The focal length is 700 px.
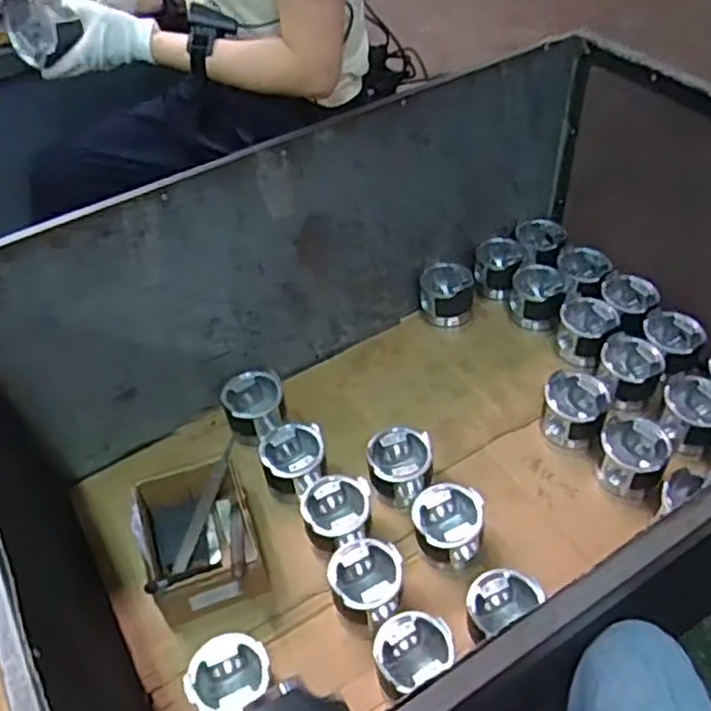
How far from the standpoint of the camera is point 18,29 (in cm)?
97.7

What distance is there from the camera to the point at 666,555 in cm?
54.4

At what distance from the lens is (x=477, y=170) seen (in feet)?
3.987

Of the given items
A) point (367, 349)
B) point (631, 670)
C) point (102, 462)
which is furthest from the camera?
point (367, 349)

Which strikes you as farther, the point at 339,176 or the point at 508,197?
the point at 508,197

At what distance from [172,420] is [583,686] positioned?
2.559 ft

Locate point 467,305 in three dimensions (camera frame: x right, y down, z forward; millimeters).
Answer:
(209, -93, 1304)

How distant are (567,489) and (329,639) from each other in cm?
42.6

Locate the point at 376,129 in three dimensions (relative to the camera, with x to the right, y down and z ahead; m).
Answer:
(0.031, -0.333, 1.034)

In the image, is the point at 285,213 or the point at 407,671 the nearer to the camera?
the point at 407,671

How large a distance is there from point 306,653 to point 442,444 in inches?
15.49

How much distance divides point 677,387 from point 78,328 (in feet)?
2.915

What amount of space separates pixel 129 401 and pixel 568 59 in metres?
0.908

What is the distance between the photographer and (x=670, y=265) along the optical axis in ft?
4.817

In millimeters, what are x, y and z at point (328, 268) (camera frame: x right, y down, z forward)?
(-44, -144, 1164)

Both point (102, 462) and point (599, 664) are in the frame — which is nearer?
point (599, 664)

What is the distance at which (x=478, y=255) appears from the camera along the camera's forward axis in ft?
4.375

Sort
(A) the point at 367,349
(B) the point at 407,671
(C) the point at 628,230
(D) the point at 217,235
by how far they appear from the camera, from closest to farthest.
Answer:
1. (B) the point at 407,671
2. (D) the point at 217,235
3. (A) the point at 367,349
4. (C) the point at 628,230

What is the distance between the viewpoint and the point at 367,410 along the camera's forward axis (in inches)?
46.49

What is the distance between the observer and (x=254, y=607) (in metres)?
0.986

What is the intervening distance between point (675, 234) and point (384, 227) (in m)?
0.621

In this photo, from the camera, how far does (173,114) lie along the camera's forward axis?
1.181 metres

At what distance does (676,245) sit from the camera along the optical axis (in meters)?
1.412
